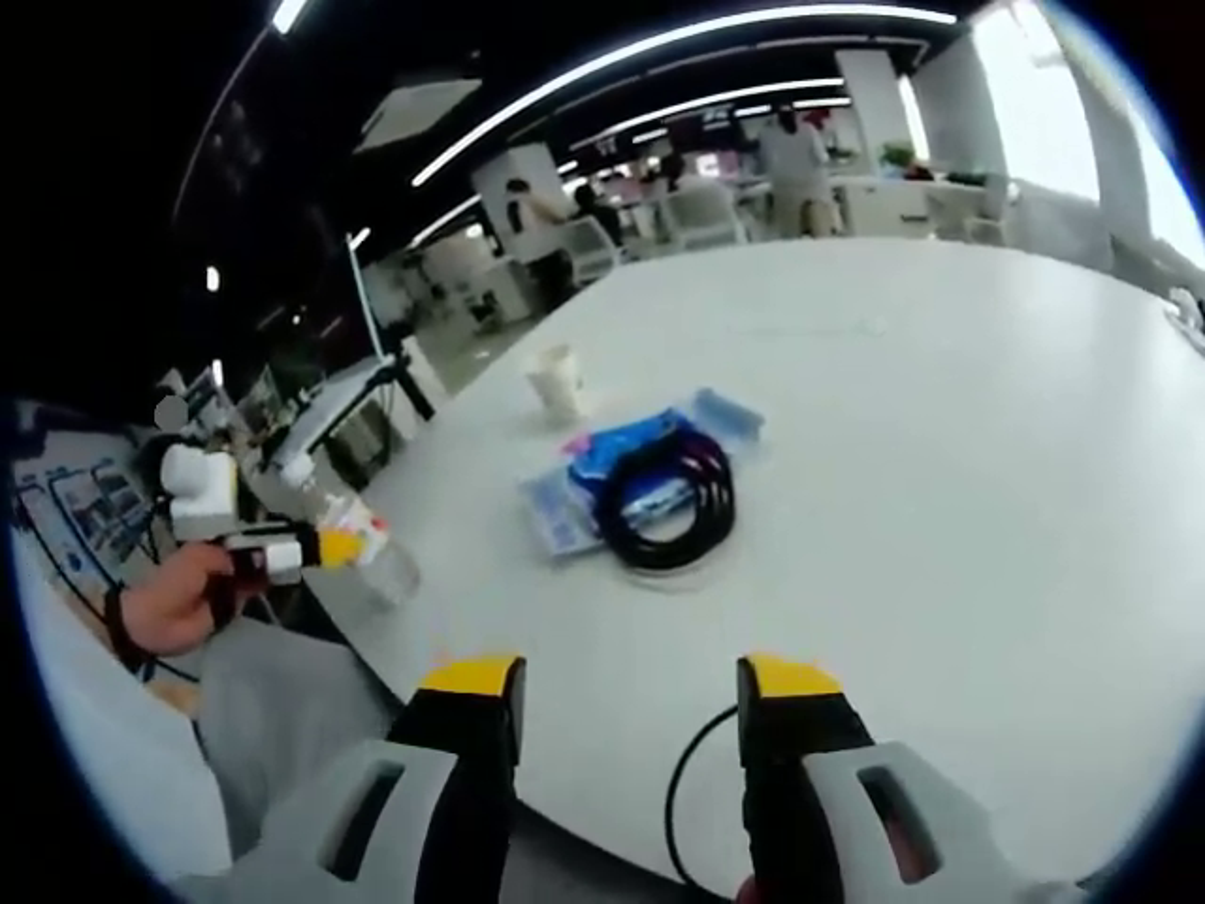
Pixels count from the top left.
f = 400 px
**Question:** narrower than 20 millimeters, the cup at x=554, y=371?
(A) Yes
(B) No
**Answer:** (B)

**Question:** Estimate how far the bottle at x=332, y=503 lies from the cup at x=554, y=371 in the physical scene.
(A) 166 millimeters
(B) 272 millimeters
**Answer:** (B)

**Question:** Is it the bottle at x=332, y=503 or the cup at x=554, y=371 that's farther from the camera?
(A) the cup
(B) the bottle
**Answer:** (A)

